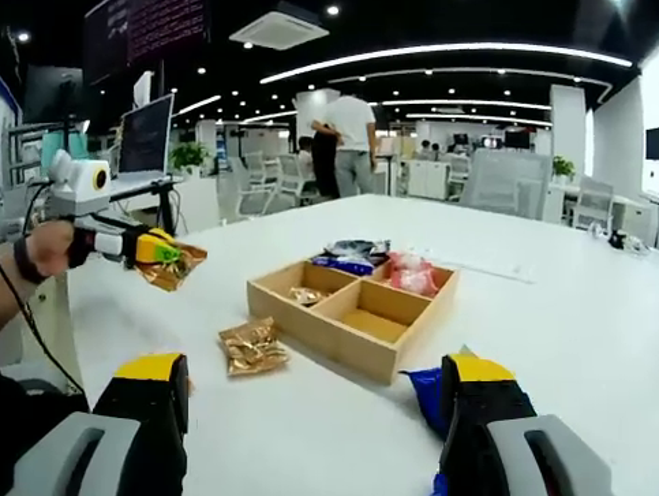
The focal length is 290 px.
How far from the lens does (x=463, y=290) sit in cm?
41.7

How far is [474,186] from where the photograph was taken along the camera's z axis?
129.1 centimetres

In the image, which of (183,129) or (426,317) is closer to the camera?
(426,317)

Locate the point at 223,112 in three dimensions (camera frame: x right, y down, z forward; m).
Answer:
(-2.040, -2.589, 4.828)

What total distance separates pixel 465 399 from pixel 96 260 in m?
0.704

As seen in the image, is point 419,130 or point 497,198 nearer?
point 497,198

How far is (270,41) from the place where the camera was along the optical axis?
294.4 centimetres

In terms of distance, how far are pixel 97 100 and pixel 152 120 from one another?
1.242 metres

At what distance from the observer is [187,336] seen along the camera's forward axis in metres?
0.303

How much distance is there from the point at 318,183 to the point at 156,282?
3.020m

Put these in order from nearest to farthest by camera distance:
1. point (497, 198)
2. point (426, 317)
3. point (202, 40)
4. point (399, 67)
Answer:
point (426, 317) → point (202, 40) → point (497, 198) → point (399, 67)

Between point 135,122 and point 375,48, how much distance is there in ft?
13.174

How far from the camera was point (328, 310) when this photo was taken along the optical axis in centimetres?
31.9

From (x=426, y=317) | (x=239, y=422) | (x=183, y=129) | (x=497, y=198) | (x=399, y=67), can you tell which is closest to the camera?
(x=239, y=422)

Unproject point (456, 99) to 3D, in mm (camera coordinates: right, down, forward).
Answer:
(2787, -3137, 5158)

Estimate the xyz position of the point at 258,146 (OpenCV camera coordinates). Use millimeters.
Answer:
(-1312, -1870, 4993)

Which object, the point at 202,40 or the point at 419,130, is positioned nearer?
the point at 202,40

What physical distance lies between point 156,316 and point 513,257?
2.203ft

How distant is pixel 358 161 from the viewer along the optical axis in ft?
9.359

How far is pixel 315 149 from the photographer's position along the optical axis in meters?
3.022

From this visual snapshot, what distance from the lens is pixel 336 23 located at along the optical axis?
296.6 centimetres

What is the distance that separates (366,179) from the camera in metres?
2.918

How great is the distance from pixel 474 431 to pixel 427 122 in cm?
625.8
